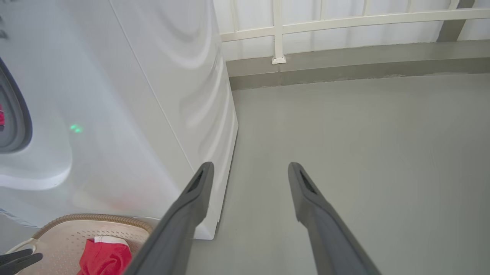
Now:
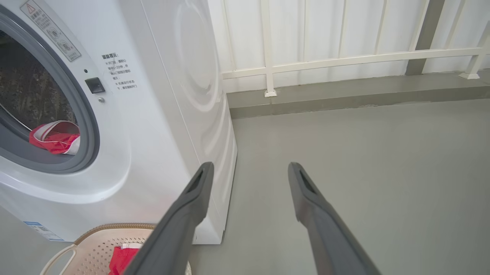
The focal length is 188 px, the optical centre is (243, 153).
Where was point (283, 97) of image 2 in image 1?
[294, 64]
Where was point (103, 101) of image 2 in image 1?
[4, 35]
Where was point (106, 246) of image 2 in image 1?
[77, 238]
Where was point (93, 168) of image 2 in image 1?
[34, 147]
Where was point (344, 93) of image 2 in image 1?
[366, 60]
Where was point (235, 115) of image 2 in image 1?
[236, 86]
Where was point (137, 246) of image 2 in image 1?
[111, 240]
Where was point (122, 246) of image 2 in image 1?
[94, 239]
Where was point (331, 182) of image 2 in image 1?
[350, 166]
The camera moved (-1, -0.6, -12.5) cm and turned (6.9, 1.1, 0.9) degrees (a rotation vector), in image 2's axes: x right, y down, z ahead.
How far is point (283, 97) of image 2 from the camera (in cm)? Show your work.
Match in image 1: (294, 64)
Lens distortion: small
With the camera's turn undone = (294, 64) rotated by (-6.9, -1.1, -0.9) degrees = (287, 90)
Parallax in y = 90 − 97 = -7 px, too small to triangulate
Depth by eye ≈ 118.4 cm
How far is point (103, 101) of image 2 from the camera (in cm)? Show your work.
Match in image 1: (4, 35)
Lens distortion: too large to triangulate
Depth by eye ≈ 29.7 cm
